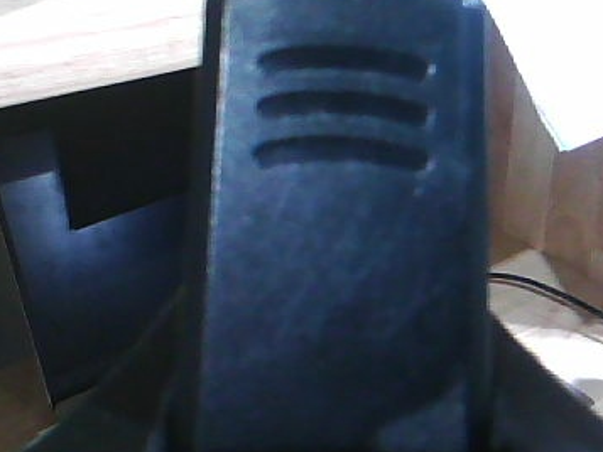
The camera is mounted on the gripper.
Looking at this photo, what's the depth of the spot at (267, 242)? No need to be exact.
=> 0.09 m
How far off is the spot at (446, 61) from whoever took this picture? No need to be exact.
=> 0.09 m
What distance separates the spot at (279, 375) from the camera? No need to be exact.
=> 0.08 m
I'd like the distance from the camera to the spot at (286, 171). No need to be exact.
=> 0.09 m
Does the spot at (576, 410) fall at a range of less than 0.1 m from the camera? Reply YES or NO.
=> YES
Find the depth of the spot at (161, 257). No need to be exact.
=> 0.63 m
